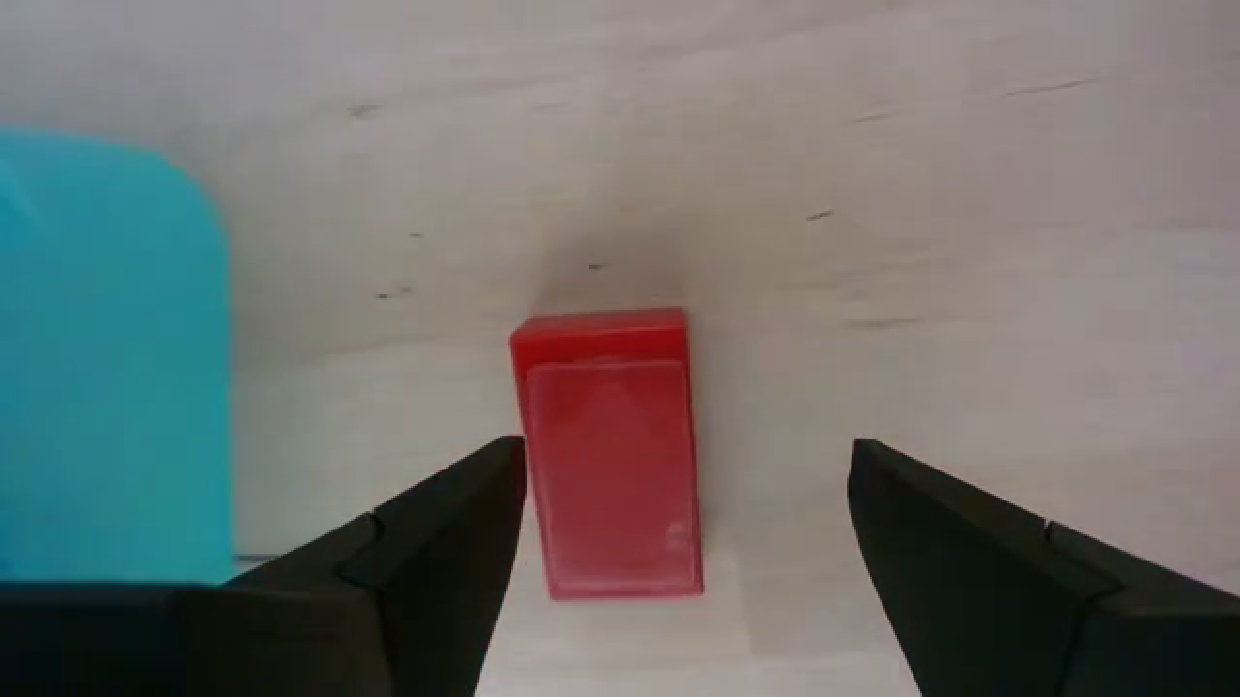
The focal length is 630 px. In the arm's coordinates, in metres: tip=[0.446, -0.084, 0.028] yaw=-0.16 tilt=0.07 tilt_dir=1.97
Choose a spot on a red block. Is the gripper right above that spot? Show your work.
Red block: at (601, 364)
Going straight down, the gripper lands at: (679, 423)
Gap right in the picture ≈ -0.015 m
Gap up in the picture ≈ 0.012 m
Picture right, in the arm's axes = (cos(yaw), sin(yaw)) = (cos(-0.16), sin(-0.16)) = (0.987, -0.159)
Picture up, in the arm's axes = (-sin(yaw), cos(yaw)) = (0.159, 0.987)
Move = gap right * picture right + gap up * picture up = -0.015 * (0.987, -0.159) + 0.012 * (0.159, 0.987) = (-0.013, 0.014) m
Target = tip + move = (0.446, -0.084) + (-0.013, 0.014) = (0.433, -0.070) m
Length of the move = sqrt((-0.013)^2 + 0.014^2) = 0.019 m
Lined up (within 0.02 m)? 0.019 < 0.02, so yes
